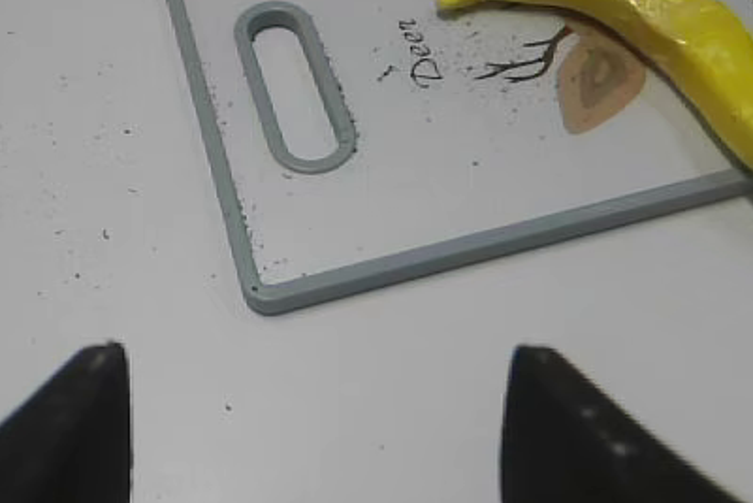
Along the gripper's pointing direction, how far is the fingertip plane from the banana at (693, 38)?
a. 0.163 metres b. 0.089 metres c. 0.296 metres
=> c
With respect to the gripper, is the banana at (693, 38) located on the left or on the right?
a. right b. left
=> a
